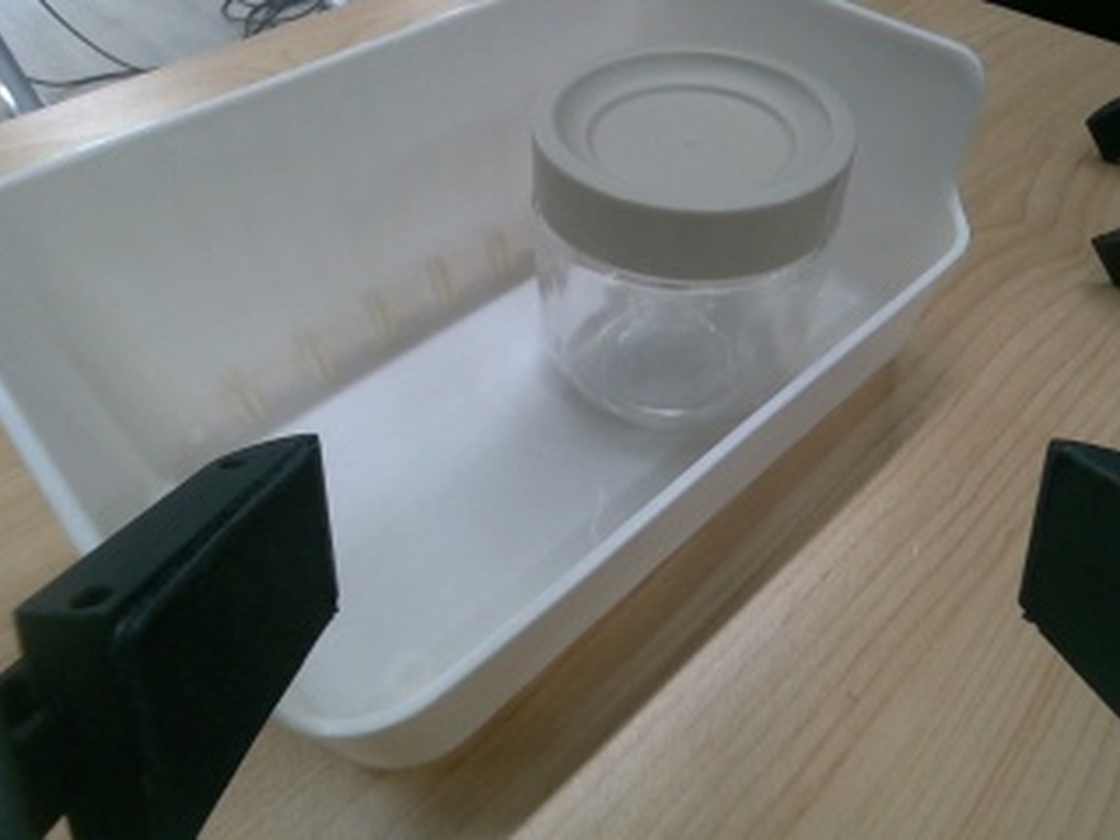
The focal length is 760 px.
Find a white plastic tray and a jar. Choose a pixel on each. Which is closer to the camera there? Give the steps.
White plastic tray: at (232, 281), depth ≈ 21.2 cm
Jar: at (691, 138), depth ≈ 19.0 cm
Compare the depths: 19.0 < 21.2
Answer: jar
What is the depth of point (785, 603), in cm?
20.2
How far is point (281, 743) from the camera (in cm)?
17.9
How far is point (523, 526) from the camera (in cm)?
21.6
